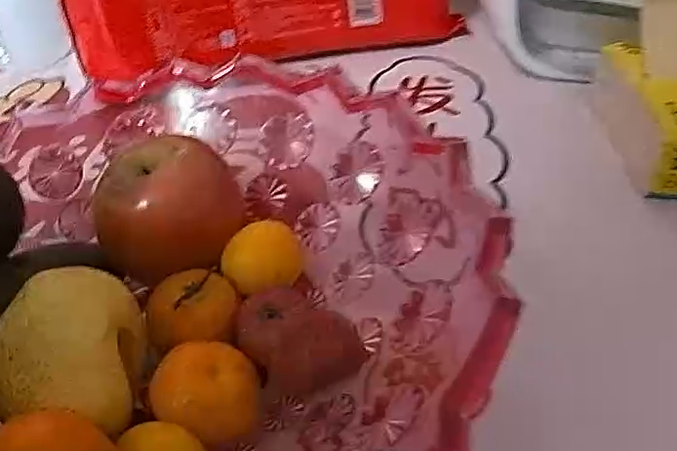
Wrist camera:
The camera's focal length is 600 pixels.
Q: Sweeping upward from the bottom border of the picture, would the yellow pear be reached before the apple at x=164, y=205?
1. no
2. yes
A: 2
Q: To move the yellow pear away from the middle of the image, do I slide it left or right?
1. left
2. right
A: 1
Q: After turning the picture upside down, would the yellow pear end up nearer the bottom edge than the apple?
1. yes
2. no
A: 2
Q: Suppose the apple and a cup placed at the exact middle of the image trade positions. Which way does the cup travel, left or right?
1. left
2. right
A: 1
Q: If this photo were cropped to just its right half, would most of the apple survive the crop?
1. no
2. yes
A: 1
